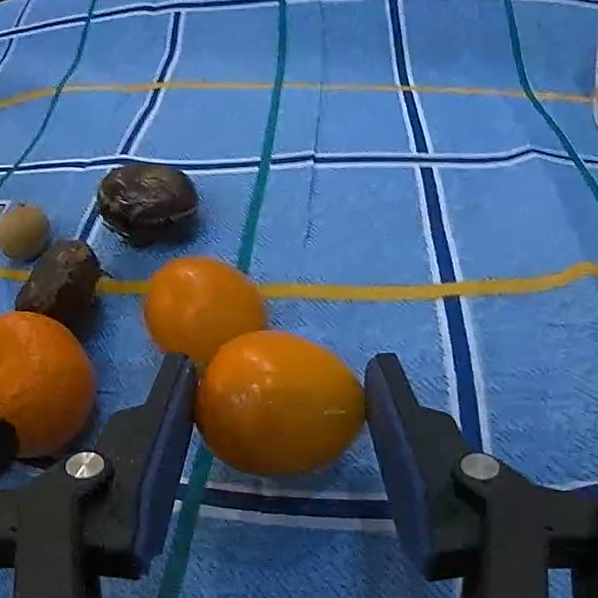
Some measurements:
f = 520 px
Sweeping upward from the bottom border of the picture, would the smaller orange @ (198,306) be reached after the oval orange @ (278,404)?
yes
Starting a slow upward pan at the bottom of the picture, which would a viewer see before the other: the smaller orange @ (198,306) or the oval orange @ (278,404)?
the oval orange
